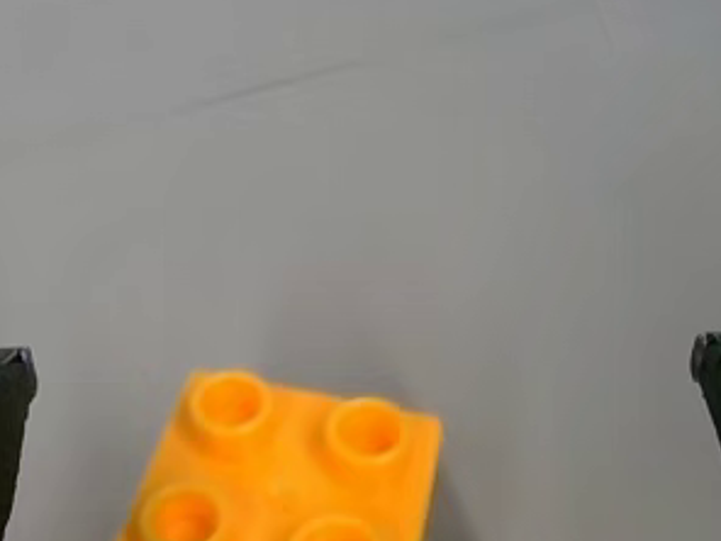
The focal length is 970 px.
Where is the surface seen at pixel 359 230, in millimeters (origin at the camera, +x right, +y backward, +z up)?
(0, -199, 8)

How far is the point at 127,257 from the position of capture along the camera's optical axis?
0.191m

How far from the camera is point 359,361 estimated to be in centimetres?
17.1

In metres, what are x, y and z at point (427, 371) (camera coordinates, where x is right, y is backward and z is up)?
(0.012, -0.169, -0.018)

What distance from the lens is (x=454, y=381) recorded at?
16.7cm

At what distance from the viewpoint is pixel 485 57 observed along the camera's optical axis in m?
0.249

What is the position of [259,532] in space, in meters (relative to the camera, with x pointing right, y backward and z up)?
(-0.012, -0.108, -0.030)

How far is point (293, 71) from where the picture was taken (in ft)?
0.798

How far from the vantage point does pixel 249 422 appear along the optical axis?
114mm

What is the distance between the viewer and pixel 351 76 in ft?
0.795

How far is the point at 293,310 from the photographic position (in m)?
0.180

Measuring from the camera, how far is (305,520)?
109 mm
